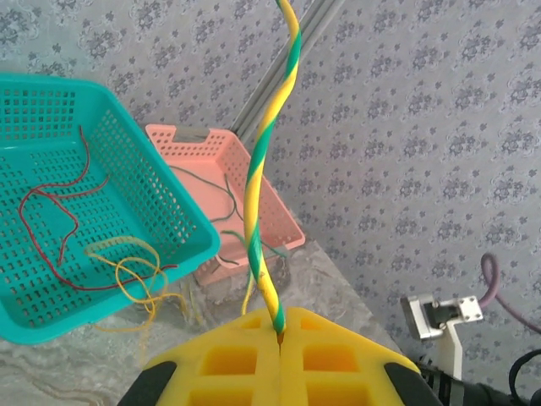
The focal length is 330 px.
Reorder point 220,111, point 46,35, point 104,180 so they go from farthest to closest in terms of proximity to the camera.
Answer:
point 220,111 → point 104,180 → point 46,35

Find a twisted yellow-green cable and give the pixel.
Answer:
[257,186]

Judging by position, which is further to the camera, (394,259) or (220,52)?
(394,259)

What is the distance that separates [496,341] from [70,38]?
3.017 feet

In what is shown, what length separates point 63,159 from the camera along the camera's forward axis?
524mm

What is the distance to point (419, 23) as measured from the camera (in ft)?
2.098

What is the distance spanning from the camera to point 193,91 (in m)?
0.714

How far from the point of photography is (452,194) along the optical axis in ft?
2.169

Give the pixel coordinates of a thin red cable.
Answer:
[74, 219]

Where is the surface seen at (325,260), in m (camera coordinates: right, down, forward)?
(0.115, 0.129, 0.759)

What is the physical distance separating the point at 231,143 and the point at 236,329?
665 mm

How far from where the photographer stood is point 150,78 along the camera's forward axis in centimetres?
61.1

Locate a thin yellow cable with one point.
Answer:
[135,275]

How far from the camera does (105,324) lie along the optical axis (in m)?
0.411

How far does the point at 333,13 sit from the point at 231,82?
27.3 centimetres

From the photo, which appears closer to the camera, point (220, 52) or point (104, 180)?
point (104, 180)

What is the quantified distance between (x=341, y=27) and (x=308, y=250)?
19.73 inches

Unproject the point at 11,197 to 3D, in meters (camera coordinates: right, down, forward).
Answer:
(-0.353, -0.008, 0.440)

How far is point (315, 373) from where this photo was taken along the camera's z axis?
0.198 ft

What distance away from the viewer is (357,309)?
715 mm
